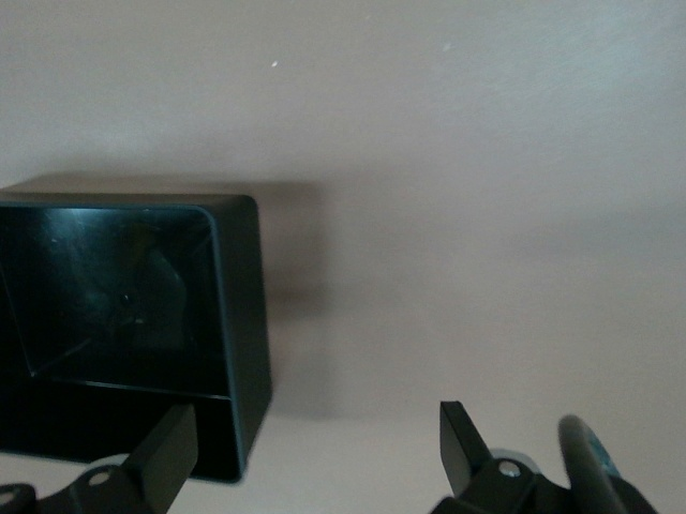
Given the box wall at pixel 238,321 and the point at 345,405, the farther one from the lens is the point at 345,405.
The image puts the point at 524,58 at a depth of 309 mm.
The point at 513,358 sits 381 mm from the camera.
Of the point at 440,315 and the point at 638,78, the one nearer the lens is the point at 638,78.
